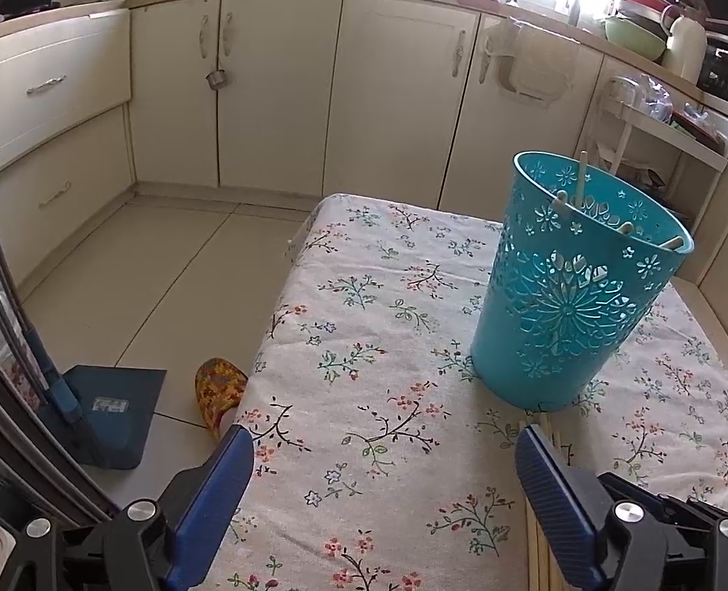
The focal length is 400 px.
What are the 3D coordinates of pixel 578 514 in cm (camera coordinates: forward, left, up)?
(6.8, -4.7, -4.7)

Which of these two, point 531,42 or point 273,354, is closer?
point 273,354

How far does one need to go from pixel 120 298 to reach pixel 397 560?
1.009 meters

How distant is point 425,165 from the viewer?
115.3 centimetres

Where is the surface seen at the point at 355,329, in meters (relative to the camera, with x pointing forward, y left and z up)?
(0.316, 0.007, -0.027)

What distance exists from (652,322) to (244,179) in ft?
4.023

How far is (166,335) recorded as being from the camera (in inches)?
33.41

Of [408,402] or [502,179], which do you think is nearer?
[408,402]

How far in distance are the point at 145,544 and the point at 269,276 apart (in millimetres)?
1016

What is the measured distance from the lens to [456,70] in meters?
0.955

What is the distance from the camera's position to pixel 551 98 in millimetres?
866

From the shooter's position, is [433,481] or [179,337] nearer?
[433,481]

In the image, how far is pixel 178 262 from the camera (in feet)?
3.463

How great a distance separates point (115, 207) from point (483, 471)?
1.479 metres

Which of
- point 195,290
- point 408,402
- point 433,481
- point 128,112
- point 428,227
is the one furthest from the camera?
point 128,112

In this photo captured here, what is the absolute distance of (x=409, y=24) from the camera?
89.3cm

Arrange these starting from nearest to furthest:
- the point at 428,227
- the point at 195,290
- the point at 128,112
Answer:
the point at 428,227 < the point at 195,290 < the point at 128,112

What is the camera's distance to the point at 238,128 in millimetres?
1145

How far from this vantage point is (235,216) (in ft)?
4.163

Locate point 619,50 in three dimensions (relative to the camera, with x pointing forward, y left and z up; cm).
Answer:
(79.9, -70.6, 71.8)

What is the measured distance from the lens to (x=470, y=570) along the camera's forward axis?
0.174 m

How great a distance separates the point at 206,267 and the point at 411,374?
2.993 feet

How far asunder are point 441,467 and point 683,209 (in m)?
1.140
